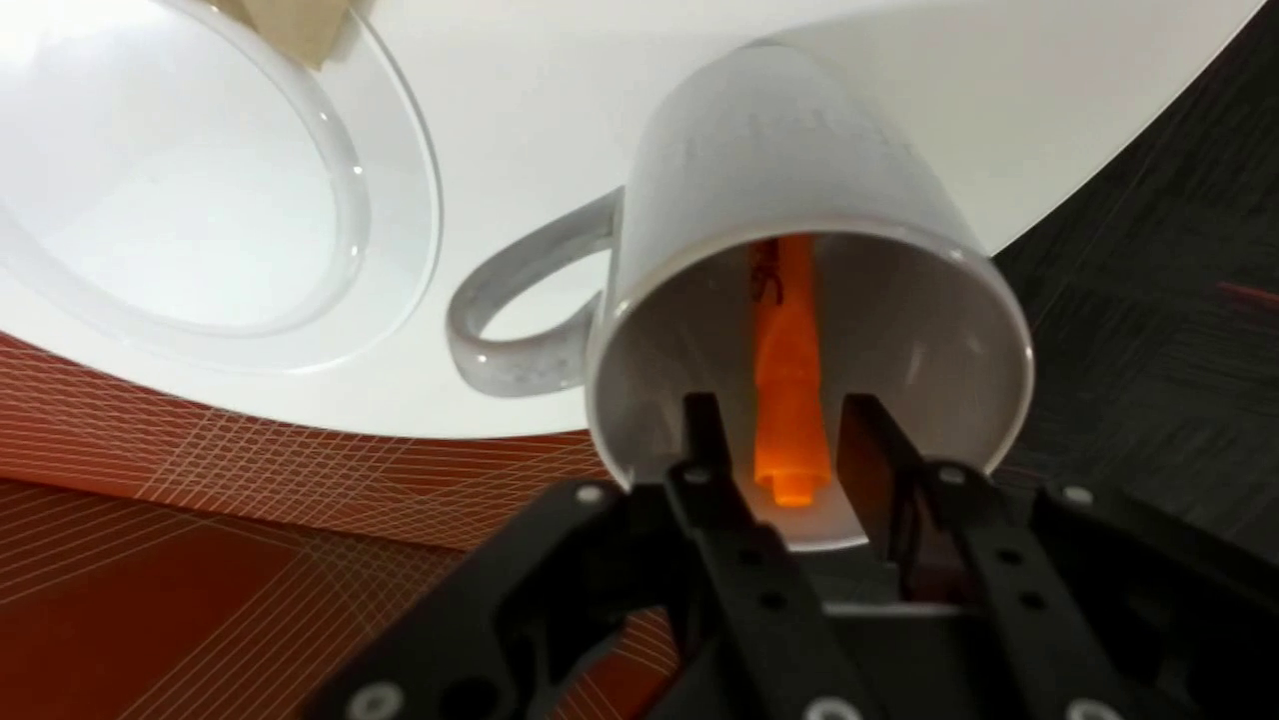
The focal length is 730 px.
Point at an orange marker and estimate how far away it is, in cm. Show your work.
Location: (792, 453)
Endpoints: (754, 371), (819, 370)
Span in the image = √((819 - 754)² + (371 - 370)²) = 65 px
Actual span ≈ 1.6 cm
Distance = focal length × actual span / span in the image = 730 × 1.6 / 65 = 18.0 cm
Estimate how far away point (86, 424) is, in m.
0.714
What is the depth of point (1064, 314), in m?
1.138
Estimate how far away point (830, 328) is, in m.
0.208
